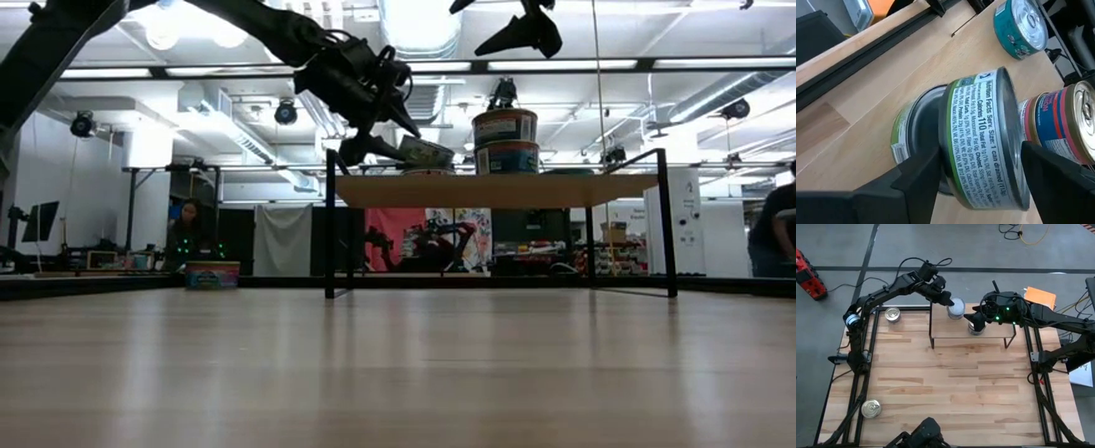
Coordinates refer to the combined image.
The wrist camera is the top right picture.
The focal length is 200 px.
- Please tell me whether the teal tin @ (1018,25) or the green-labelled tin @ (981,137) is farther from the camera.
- The teal tin, it's more distant.
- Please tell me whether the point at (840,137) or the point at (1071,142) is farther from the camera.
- The point at (1071,142), it's more distant.
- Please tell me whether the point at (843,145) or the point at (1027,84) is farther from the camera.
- The point at (1027,84), it's more distant.
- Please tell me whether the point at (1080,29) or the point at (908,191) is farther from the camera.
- The point at (1080,29), it's more distant.
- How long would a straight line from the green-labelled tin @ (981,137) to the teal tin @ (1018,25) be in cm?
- approx 21.1 centimeters
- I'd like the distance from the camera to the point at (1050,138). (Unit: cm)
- Looks like 18.8 centimeters.
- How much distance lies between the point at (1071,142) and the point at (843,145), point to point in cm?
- My estimate is 18.6 centimeters.
